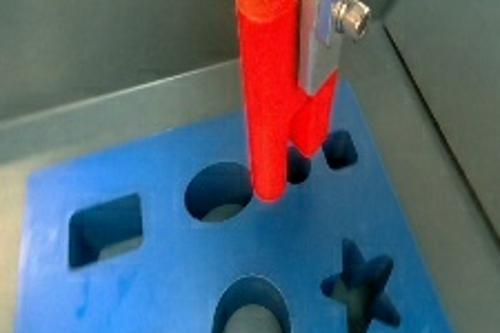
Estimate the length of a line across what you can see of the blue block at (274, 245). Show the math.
Actual span ≈ 23.4 cm
Opposite edges: (23, 245), (414, 245)
Span in the image = 414 − 23 = 391 px
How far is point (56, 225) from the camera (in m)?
0.208
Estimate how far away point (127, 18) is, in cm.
28.7
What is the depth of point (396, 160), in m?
0.298
